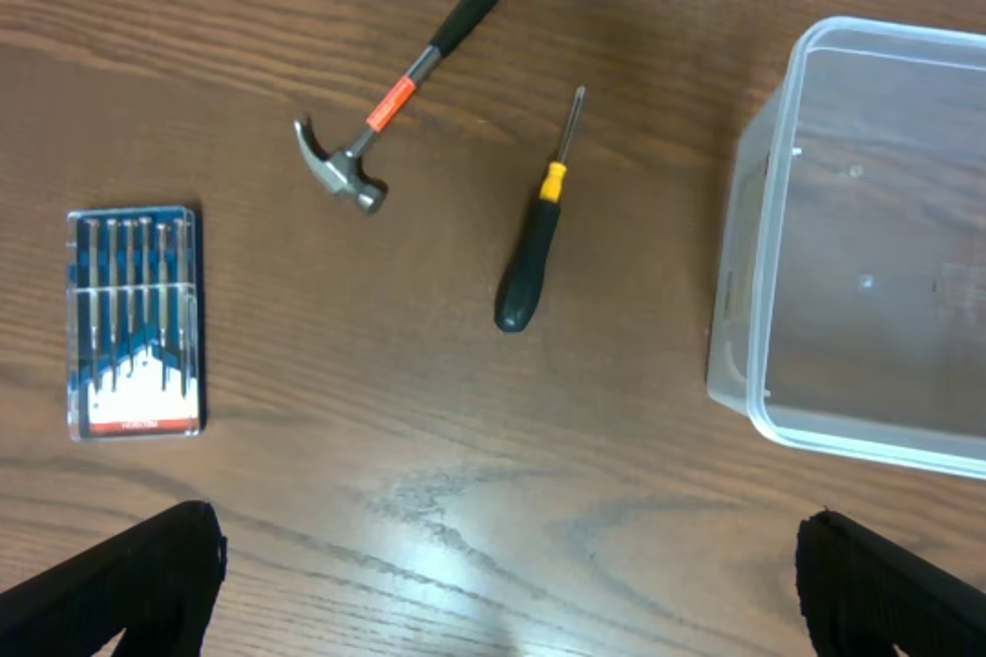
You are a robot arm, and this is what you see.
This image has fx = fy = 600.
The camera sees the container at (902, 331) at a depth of 34.0 cm.
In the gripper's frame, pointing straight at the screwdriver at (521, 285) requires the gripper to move down.
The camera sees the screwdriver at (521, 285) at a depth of 33.4 cm.
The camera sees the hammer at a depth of 34.3 cm.
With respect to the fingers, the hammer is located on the left.
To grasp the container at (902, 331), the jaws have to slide right.
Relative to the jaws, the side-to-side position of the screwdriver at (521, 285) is 0.5 cm right.
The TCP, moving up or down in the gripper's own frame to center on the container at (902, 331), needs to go 7.9 cm down.
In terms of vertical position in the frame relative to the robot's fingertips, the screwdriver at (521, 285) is further up.
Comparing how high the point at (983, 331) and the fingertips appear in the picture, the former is higher.
